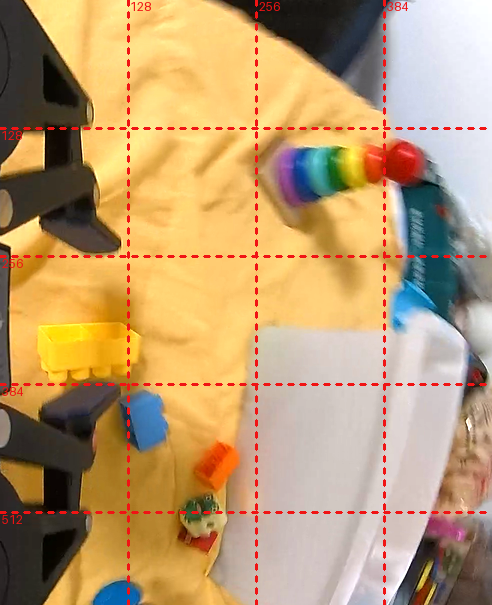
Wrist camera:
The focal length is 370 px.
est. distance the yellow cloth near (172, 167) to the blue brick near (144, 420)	5.8 inches
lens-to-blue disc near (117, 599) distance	7.2 inches
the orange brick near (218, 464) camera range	9.5 inches
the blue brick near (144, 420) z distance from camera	7.7 inches
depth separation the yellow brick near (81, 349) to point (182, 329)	2.5 inches
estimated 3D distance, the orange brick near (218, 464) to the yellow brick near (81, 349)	5.3 inches
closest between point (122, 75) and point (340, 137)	point (122, 75)
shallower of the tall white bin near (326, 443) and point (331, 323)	the tall white bin near (326, 443)
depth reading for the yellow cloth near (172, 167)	8.3 inches
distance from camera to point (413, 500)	11.6 inches
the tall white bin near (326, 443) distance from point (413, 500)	6.7 inches
